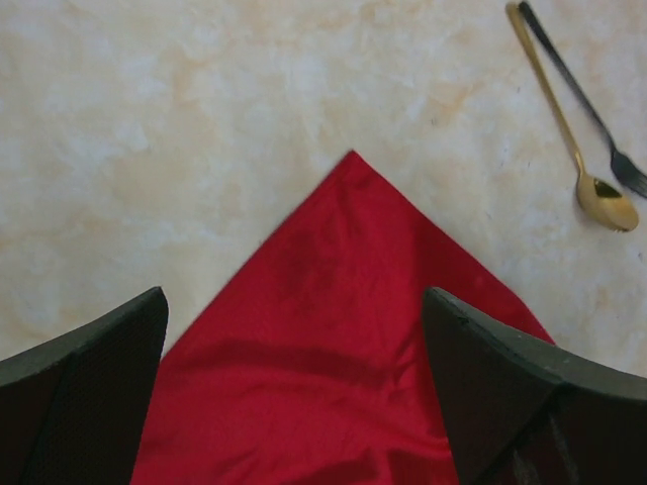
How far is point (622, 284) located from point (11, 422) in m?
0.44

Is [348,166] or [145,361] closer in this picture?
[145,361]

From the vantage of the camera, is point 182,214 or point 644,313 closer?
point 182,214

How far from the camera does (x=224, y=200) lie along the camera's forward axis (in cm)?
28.3

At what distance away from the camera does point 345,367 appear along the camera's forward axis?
29.9 cm

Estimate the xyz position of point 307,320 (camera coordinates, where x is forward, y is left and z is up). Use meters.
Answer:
(0.293, 0.011, -0.052)

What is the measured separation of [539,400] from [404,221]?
248 millimetres

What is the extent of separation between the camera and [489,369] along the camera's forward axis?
0.10 meters

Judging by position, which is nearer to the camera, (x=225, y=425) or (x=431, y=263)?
(x=225, y=425)

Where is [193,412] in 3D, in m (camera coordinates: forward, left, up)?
(0.264, 0.080, -0.105)

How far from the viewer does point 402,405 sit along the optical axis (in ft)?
1.02

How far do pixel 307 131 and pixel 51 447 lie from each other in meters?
0.26

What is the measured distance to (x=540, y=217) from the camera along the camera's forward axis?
1.191ft

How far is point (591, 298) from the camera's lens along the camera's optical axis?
1.224 ft

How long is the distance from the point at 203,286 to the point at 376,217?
0.13m

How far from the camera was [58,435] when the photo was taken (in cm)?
7.7

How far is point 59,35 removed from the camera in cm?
25.8

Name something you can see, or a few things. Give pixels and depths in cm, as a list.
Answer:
- gold spoon (606, 200): 36.7 cm
